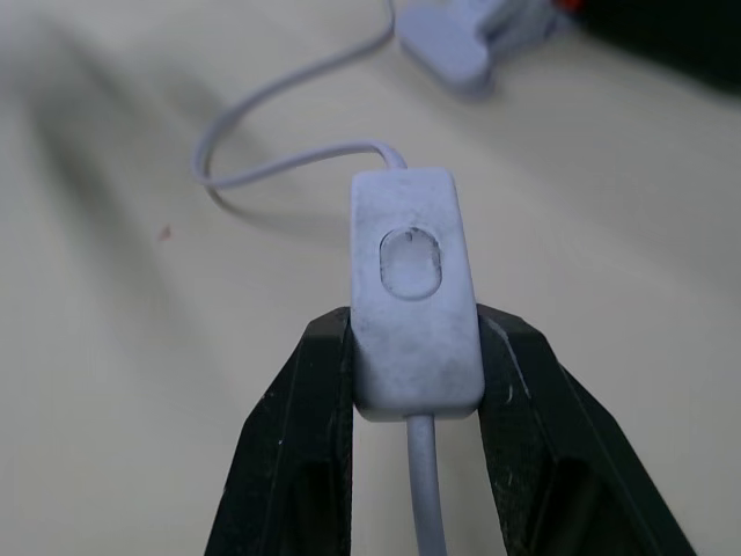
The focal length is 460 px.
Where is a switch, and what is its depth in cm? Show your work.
Location: (411, 290)
Opposite edges: (380, 263), (440, 263)
Size in pixels = 440 - 380 = 60 px
True size ≈ 1.2 cm
Distance = focal length × true size / size in pixels = 460 × 1.2 / 60 = 9.2 cm
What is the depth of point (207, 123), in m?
0.238
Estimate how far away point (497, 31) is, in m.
0.239
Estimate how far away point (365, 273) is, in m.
0.089
